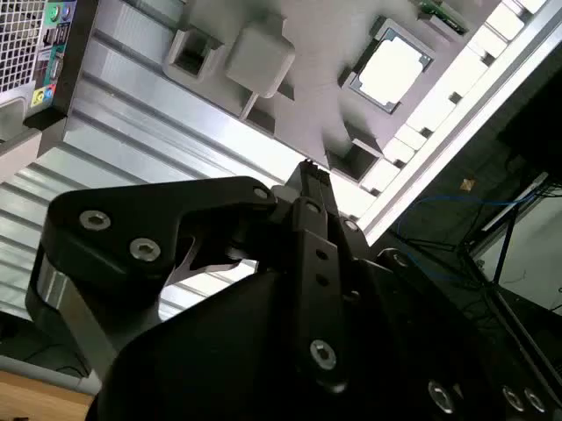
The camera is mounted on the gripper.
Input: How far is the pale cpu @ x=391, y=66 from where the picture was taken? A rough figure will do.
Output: 29 centimetres
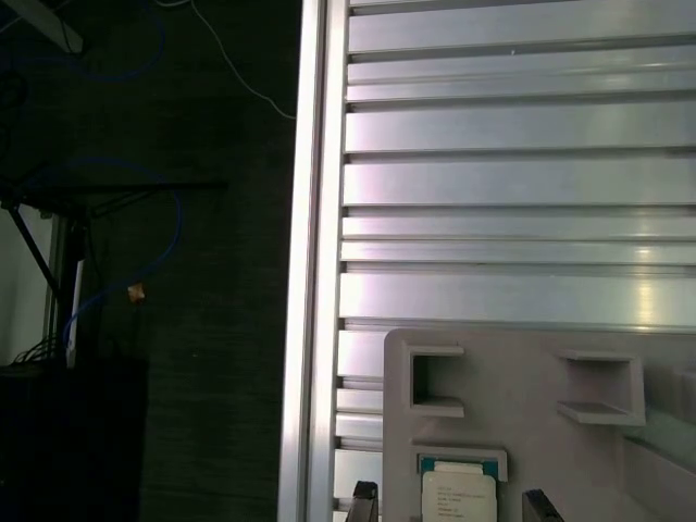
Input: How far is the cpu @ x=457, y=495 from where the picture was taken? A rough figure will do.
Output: 26 centimetres
